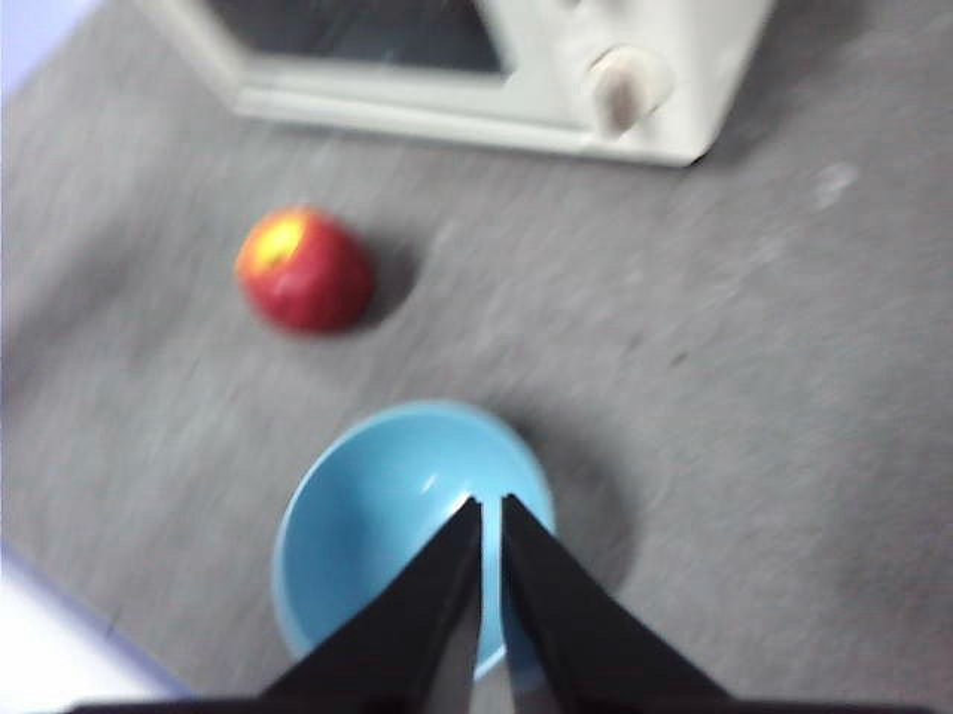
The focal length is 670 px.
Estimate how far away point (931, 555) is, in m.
0.259
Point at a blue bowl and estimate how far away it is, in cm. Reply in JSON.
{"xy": [398, 475], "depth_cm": 32.1}
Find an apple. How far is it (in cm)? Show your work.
Pixel: (303, 271)
Opposite edges: (256, 225), (353, 322)
Apparent size = √((353 - 256)² + (322 - 225)²) = 137 px
Physical size ≈ 7.7 cm
Distance from the camera = focal length · physical size / apparent size = 670 · 7.7 / 137 = 37.7 cm
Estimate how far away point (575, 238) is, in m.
0.385
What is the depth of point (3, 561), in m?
0.405
